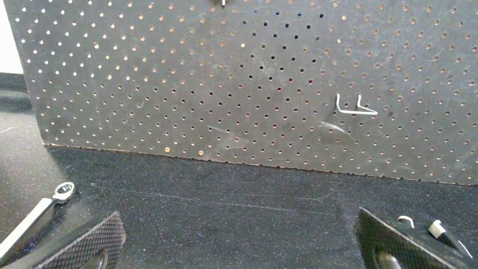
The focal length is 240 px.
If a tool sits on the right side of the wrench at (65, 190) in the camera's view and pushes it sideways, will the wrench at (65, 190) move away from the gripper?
Yes.
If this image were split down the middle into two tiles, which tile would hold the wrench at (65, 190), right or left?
Left.
